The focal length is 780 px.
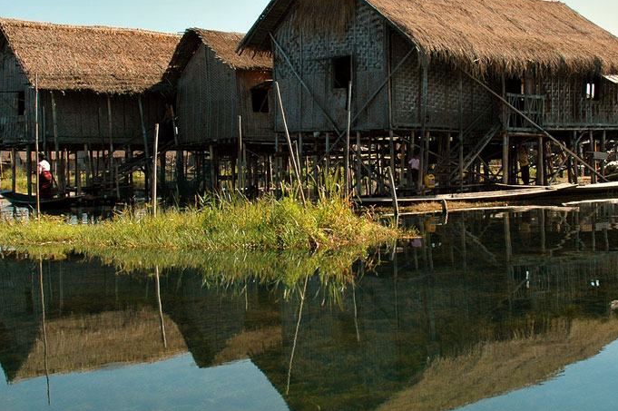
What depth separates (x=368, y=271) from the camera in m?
9.15

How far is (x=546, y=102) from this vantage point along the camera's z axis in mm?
20816

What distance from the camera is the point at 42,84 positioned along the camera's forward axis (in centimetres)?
2177

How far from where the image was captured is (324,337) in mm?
6223

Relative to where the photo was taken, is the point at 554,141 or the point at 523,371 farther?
the point at 554,141

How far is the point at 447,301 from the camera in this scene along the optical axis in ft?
24.2

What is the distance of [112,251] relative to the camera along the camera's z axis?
1108 centimetres

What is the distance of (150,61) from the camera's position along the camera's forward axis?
24806 mm

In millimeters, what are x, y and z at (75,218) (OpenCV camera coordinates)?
(-5490, 299, 18323)

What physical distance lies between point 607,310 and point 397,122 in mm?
11202

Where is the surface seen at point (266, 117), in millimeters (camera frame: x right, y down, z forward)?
(-1214, -2503, 22214)

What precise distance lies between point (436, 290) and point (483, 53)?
10.5 metres

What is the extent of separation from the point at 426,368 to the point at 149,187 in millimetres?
22040

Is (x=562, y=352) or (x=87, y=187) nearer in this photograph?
(x=562, y=352)

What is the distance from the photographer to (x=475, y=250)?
10.7 m

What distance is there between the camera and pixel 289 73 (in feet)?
63.5

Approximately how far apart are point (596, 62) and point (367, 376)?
1761cm

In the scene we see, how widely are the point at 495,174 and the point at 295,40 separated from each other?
27.3ft

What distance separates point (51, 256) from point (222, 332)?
5.32m

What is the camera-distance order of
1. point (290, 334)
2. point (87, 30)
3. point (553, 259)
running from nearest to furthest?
point (290, 334) < point (553, 259) < point (87, 30)

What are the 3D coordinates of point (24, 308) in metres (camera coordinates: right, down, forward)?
(-2.79, 1.01, 7.63)

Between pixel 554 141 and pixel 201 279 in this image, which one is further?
pixel 554 141

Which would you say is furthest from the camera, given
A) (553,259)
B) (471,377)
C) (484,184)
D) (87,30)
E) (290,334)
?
(87,30)
